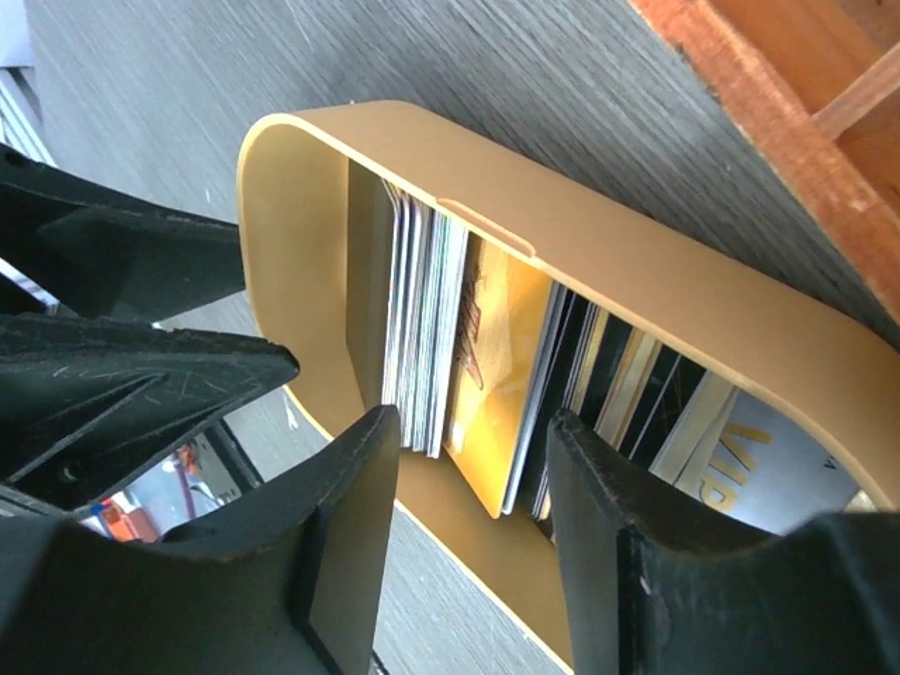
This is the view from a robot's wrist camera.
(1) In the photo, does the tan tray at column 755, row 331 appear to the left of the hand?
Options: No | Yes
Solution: No
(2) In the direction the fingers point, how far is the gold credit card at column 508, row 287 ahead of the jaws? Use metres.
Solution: 0.015 metres
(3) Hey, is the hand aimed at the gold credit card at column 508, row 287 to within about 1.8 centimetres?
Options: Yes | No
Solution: No
